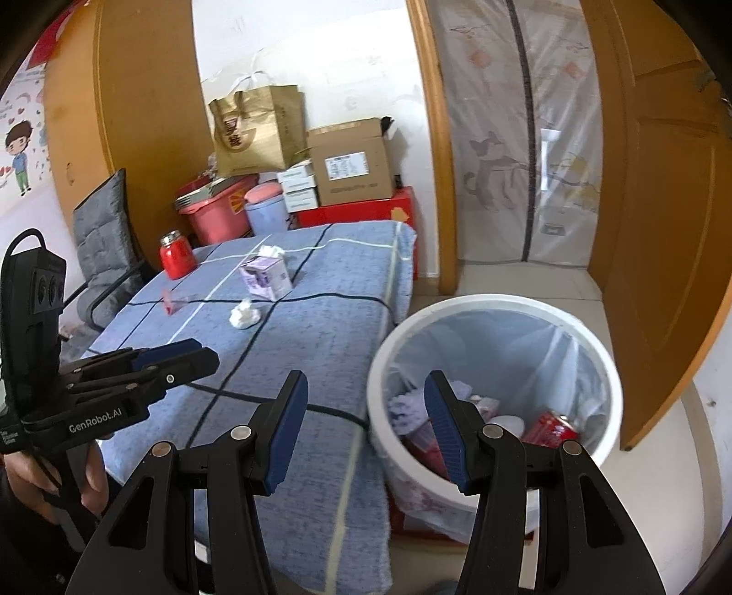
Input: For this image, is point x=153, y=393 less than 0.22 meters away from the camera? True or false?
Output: true
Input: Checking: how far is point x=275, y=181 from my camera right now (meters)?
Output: The depth is 0.957 meters.
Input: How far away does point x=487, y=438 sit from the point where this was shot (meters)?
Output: Maybe 0.071 meters.
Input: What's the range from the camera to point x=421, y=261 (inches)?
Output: Depth: 44.4 inches.
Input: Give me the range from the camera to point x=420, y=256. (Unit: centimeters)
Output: Depth: 111.3 centimeters.
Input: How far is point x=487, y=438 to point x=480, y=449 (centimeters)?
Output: That's roughly 0.4 centimeters.
